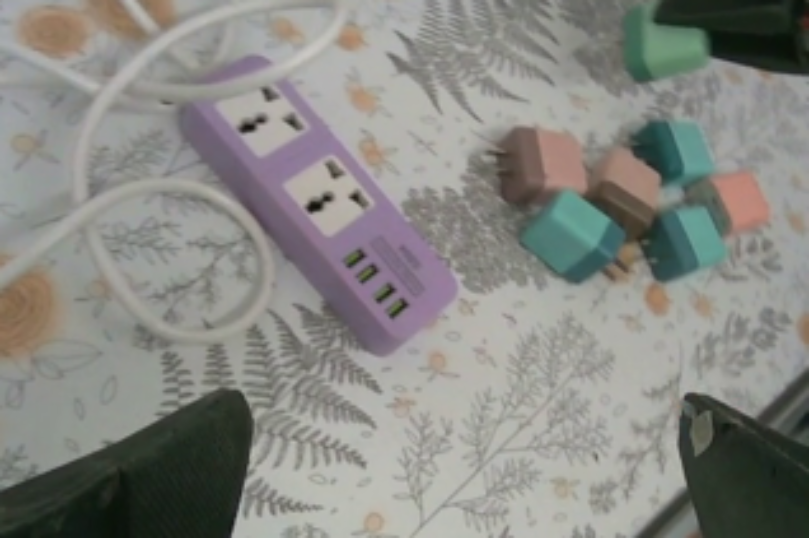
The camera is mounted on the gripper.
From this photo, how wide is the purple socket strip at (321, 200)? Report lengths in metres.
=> Around 0.057 m.
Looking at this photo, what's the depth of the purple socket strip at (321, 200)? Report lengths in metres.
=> Around 0.337 m.
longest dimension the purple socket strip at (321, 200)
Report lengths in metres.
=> Around 0.144 m.
